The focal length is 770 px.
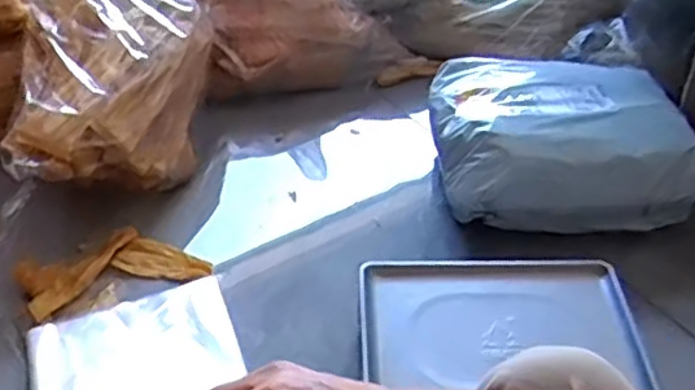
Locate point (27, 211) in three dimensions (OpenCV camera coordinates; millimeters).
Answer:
(-584, 31, 1392)

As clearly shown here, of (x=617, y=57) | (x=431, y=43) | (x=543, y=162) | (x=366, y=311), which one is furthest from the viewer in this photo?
(x=431, y=43)

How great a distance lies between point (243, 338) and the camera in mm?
1097

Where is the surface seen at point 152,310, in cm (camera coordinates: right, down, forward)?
(-27.3, 16.1, 107.1)

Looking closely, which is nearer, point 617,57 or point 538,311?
point 538,311

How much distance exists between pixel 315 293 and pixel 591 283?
0.390 m

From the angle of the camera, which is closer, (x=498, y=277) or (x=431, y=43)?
(x=498, y=277)

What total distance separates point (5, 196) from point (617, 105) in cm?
98.4

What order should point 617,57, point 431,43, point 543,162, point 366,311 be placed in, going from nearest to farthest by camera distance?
point 366,311 < point 543,162 < point 617,57 < point 431,43

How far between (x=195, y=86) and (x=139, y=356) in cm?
53.8

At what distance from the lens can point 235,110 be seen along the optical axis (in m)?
1.486

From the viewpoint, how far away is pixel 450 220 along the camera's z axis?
1.234 metres

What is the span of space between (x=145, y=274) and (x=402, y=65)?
691 millimetres

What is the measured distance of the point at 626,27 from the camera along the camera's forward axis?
55.75 inches

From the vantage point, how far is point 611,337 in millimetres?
952

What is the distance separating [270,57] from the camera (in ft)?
4.811

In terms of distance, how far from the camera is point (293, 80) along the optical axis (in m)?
1.459

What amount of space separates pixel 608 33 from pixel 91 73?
89.9 cm

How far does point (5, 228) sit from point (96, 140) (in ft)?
0.700

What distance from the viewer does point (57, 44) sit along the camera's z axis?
3.906 ft

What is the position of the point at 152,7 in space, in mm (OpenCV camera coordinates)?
(-327, -315, 1287)

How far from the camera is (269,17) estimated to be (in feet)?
4.682
